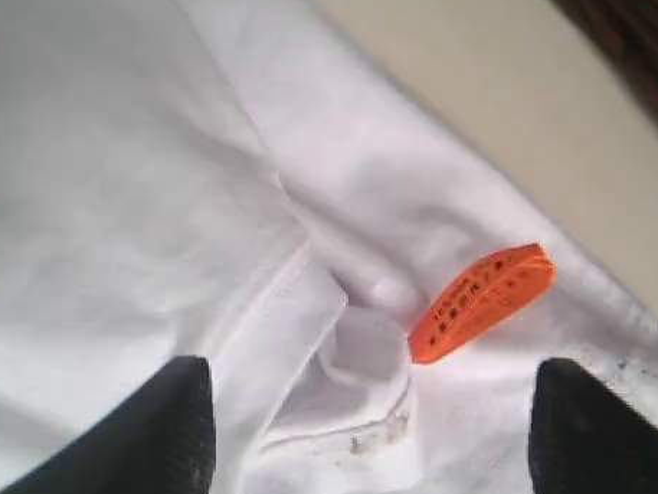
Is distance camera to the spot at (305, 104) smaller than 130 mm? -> No.
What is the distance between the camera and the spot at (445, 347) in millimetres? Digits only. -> 214
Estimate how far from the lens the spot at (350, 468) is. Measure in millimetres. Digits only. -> 214
